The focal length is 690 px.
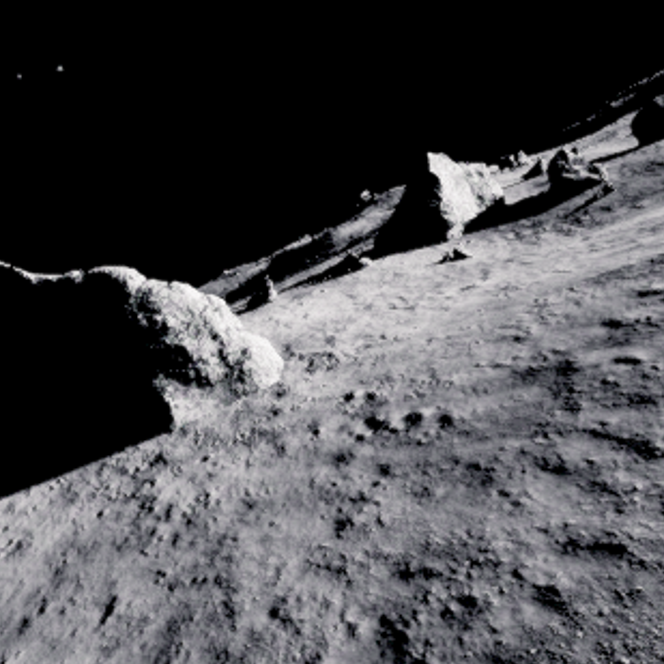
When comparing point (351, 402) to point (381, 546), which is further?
point (351, 402)

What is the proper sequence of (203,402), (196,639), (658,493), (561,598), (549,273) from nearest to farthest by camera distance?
1. (561,598)
2. (658,493)
3. (196,639)
4. (203,402)
5. (549,273)

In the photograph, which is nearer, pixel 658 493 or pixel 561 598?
pixel 561 598

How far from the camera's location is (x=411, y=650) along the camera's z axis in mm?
8006

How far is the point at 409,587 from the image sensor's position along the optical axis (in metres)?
9.28

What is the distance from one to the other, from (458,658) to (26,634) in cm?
882

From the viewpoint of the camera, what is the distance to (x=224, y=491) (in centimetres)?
1568

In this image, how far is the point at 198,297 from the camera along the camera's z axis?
23300mm

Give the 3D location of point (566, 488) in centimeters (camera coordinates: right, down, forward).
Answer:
(341, 234, 1009)

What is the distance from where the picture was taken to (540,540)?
909cm

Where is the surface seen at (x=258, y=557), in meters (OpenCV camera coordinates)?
(-1.32, 4.06, 11.90)

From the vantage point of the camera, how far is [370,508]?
12105 mm

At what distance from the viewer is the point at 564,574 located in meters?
8.21

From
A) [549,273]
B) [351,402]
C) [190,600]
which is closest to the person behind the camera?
[190,600]

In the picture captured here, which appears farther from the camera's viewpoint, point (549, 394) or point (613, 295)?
point (613, 295)

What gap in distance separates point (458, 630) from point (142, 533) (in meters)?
9.06

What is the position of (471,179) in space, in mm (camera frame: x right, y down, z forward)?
(12217, -13181, 62988)

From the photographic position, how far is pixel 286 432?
18.1m

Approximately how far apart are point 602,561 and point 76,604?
31.9ft

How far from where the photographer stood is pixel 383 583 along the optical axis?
9.66 m

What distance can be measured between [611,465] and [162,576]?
8.17 metres

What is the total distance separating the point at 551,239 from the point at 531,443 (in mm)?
40138

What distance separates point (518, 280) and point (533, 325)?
10.2 meters
